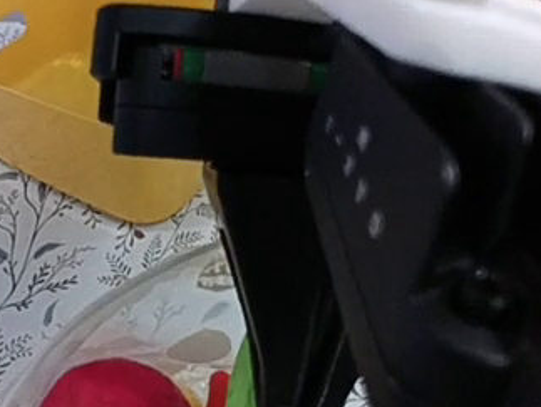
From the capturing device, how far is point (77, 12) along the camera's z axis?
0.596 meters

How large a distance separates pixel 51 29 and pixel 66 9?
0.096ft

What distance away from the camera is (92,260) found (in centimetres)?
43.5

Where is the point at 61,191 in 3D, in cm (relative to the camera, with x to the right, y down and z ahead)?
(-18.6, -1.3, 48.8)

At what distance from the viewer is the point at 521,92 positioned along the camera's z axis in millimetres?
42

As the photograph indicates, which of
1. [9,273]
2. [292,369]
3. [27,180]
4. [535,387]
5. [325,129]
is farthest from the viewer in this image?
[27,180]

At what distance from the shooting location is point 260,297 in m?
0.112

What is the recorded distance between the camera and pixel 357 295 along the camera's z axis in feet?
0.139

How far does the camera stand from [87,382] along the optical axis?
0.222 metres

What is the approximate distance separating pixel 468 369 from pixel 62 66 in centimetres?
66.5

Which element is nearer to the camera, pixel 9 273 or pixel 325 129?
pixel 325 129

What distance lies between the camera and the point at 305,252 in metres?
0.108

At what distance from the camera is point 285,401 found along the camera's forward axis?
0.127 m

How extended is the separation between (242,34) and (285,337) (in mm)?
62

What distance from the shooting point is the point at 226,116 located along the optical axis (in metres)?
0.099

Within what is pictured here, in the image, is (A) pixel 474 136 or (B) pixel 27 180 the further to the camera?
(B) pixel 27 180

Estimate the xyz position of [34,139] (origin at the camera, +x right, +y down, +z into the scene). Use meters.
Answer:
(-0.188, -0.054, 0.430)

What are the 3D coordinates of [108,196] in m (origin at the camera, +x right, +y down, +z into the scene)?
(-0.129, -0.007, 0.442)

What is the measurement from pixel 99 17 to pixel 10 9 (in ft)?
1.805

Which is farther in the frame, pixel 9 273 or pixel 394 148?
pixel 9 273

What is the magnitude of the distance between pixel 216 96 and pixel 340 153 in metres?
0.052

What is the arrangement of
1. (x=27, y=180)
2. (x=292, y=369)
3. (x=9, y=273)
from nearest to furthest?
(x=292, y=369)
(x=9, y=273)
(x=27, y=180)

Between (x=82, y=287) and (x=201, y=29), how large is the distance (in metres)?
0.358
